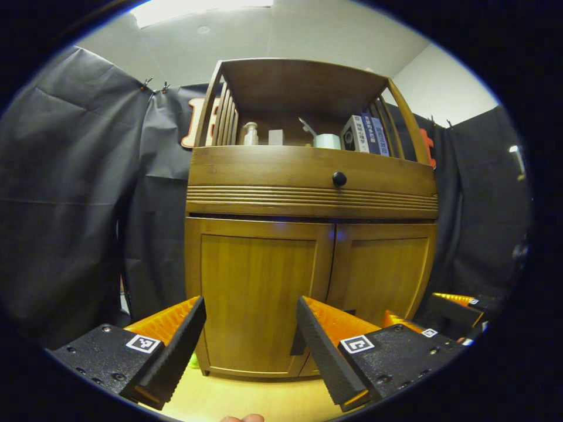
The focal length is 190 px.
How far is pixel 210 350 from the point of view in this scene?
0.29 metres

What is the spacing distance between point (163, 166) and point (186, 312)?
0.72 m

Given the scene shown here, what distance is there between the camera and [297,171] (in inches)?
12.33

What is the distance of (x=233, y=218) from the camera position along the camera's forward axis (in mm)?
306

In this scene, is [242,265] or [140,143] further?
[140,143]

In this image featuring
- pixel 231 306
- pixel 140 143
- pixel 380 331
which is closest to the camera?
pixel 380 331

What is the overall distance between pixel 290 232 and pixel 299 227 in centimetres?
1.9

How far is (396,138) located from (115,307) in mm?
1186

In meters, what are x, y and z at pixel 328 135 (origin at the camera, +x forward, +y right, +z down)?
(0.480, 0.138, -0.240)

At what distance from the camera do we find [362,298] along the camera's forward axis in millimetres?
316

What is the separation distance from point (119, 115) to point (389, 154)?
3.275ft

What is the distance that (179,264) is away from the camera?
1.982 ft

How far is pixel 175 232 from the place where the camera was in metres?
0.61

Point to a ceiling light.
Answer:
[203, 9]

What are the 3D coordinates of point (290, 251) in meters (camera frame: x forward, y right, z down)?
(0.306, 0.016, 0.077)

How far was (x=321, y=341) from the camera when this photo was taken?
79 millimetres

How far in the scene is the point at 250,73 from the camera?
0.46 metres

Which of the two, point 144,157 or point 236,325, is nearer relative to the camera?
point 236,325

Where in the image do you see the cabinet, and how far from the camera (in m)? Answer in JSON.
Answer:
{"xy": [312, 234], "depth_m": 0.309}
